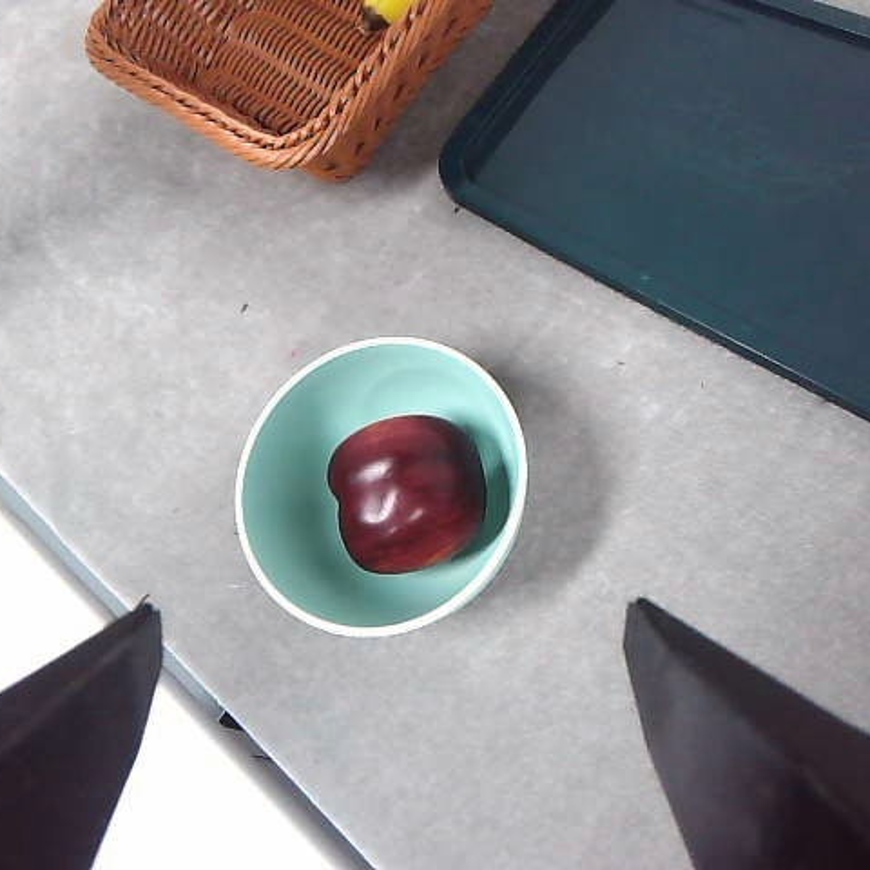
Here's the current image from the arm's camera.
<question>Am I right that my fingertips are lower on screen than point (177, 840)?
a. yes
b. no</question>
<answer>b.</answer>
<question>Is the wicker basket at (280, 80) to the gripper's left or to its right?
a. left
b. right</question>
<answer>a.</answer>
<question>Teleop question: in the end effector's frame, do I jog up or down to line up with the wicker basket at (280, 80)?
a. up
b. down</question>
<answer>a.</answer>
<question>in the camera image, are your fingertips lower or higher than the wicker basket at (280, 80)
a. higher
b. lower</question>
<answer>b.</answer>
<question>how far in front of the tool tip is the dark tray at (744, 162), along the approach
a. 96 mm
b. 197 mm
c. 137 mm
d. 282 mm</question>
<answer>d.</answer>
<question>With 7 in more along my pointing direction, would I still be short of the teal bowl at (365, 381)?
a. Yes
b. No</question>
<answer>a.</answer>
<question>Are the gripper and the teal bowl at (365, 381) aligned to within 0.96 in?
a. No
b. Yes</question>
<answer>a.</answer>
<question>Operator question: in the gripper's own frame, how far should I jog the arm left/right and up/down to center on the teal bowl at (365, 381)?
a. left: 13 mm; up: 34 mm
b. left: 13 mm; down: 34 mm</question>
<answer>b.</answer>
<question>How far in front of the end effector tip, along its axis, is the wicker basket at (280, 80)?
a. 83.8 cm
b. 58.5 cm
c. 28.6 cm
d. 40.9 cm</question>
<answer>d.</answer>
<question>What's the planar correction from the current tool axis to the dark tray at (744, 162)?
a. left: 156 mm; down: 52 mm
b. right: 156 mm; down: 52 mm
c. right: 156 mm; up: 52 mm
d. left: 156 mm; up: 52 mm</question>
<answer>c.</answer>
